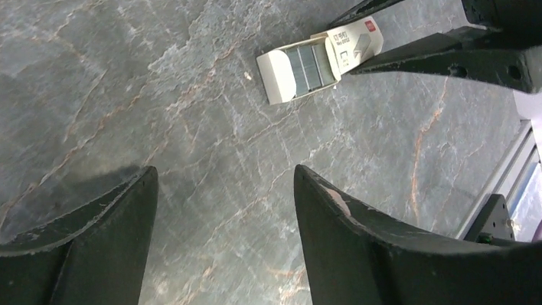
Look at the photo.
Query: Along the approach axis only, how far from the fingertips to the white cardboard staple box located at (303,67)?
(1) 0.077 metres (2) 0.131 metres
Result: 1
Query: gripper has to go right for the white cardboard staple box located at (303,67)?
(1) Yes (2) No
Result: 1
